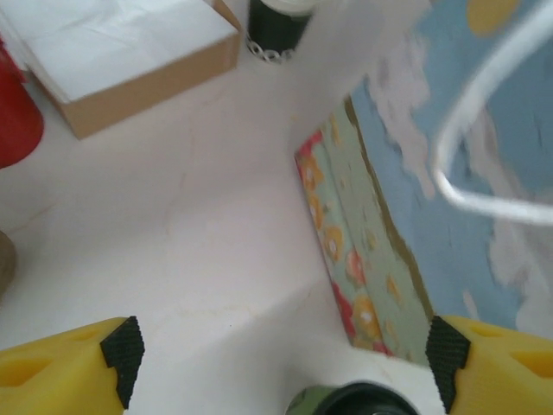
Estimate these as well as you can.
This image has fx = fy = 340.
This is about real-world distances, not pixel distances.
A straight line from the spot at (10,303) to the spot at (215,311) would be 170 millimetres long.
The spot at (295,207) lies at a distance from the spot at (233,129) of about 116 millimetres.
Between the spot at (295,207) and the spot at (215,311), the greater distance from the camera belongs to the spot at (295,207).
